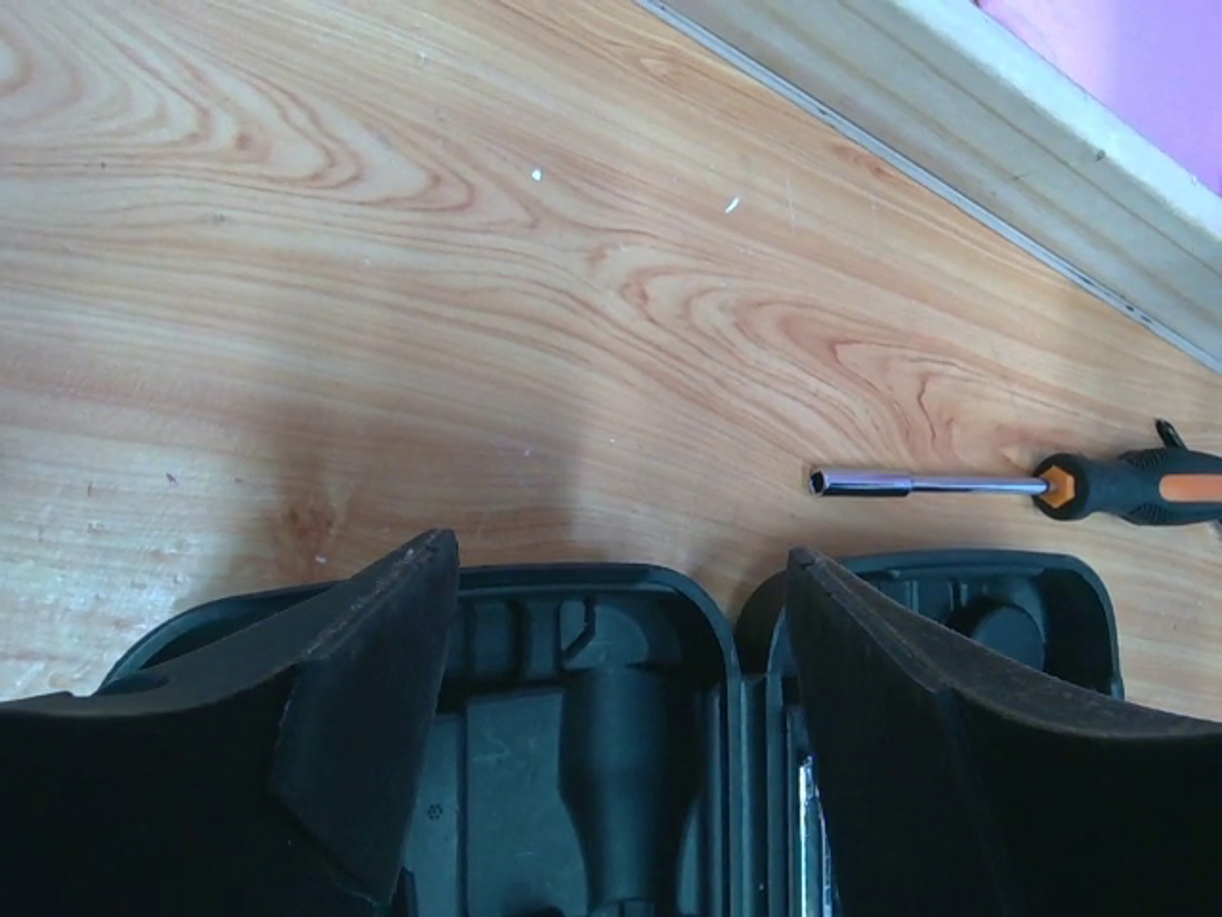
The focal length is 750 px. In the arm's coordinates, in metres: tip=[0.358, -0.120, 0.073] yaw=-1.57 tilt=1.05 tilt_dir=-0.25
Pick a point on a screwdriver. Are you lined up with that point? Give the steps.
Screwdriver: pixel (1169, 486)
Spot straight below the gripper: (571, 556)
Error right in the picture: about 0.234 m
Error up in the picture: about 0.031 m
Picture right, in the arm's axes = (cos(yaw), sin(yaw)) = (cos(-1.57), sin(-1.57)) = (0.001, -1.000)
Picture up, in the arm's axes = (-sin(yaw), cos(yaw)) = (1.000, 0.001)
Move = error right * picture right + error up * picture up = 0.234 * (0.001, -1.000) + 0.031 * (1.000, 0.001) = (0.031, -0.234) m
New position = tip + move = (0.358, -0.120) + (0.031, -0.234) = (0.389, -0.354) m
Length of the move = sqrt(0.031^2 + (-0.234)^2) = 0.236 m
Lined up (within 0.02 m)? 0.236 >= 0.02, so no
